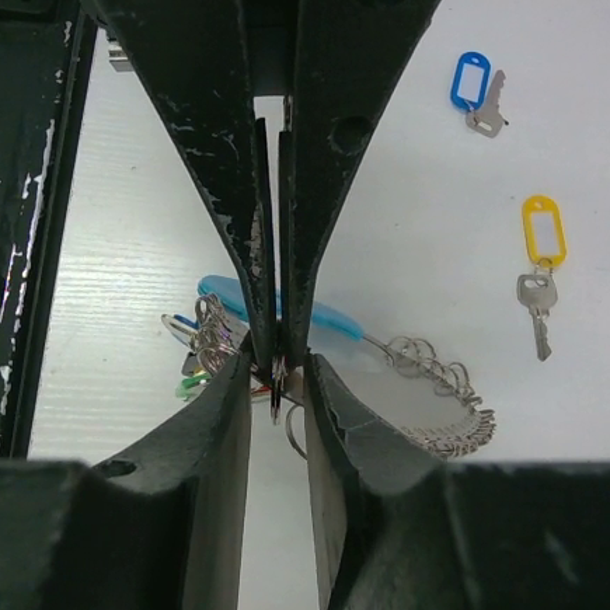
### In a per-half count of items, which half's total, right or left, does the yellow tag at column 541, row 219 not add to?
left

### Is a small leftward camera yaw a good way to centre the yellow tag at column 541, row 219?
no

